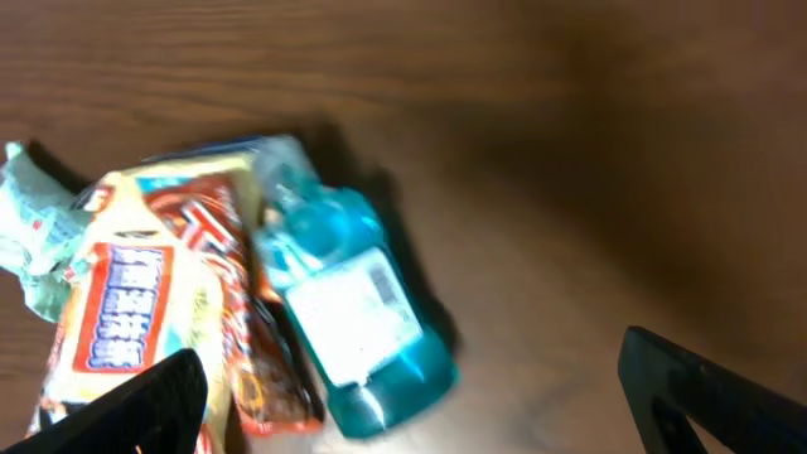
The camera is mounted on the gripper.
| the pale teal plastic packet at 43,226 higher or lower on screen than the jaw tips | higher |
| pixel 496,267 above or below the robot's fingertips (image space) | above |
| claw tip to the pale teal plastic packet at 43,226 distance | 28.1cm |
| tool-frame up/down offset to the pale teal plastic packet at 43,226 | down by 3.6cm |
